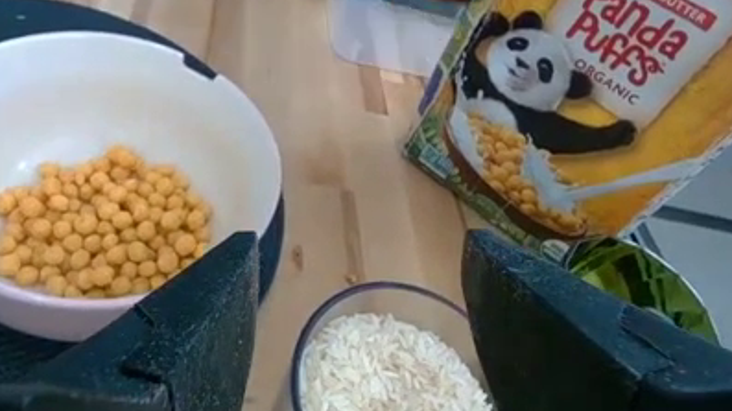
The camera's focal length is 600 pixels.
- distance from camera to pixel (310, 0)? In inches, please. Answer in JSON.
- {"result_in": 24.8}
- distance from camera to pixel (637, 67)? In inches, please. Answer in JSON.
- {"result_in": 14.9}
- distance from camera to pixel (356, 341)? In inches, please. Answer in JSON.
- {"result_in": 8.8}
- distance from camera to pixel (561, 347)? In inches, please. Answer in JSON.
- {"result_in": 3.0}
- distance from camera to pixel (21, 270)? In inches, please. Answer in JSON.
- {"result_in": 12.0}
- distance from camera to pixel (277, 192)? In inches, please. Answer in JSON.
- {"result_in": 12.3}
